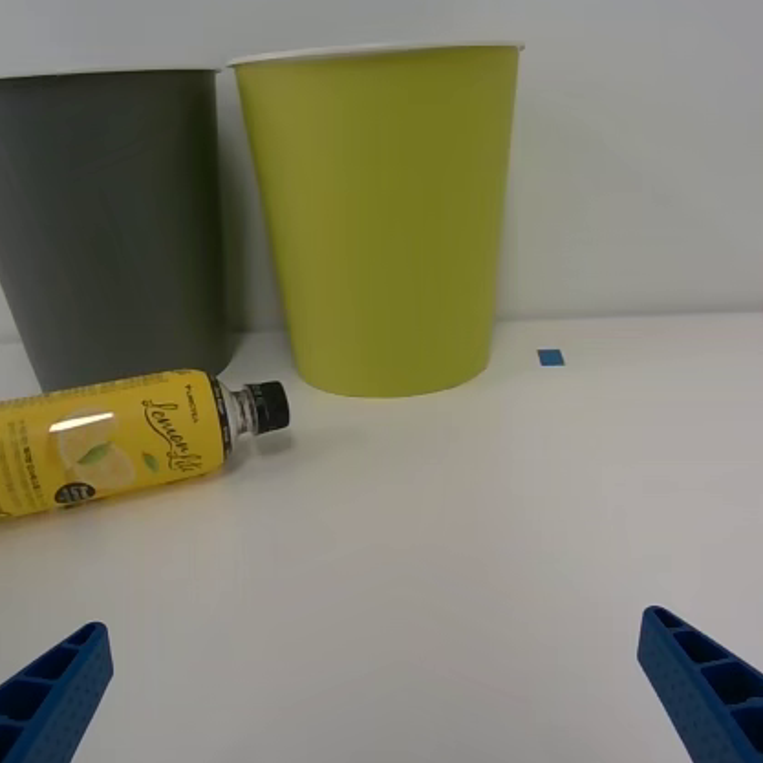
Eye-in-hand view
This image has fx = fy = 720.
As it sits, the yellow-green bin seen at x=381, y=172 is 22.2 centimetres tall.
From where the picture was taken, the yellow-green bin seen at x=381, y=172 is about 44.5 centimetres away.
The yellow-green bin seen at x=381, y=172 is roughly 16.4 centimetres across.
